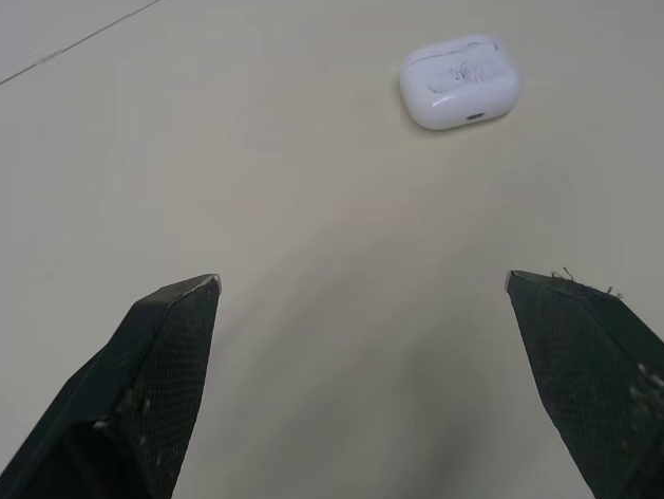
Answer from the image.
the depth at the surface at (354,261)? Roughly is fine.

Looks like 6 in.

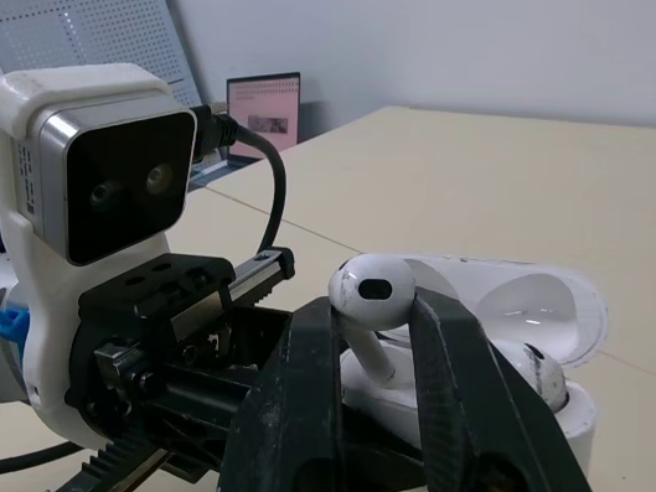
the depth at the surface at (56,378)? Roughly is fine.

Looks like 6 in.

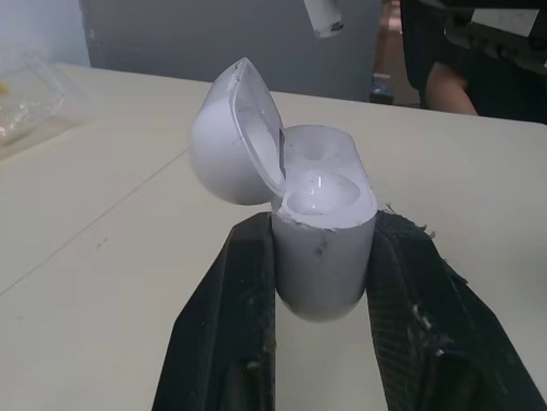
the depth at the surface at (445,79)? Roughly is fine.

Looks like 31 in.

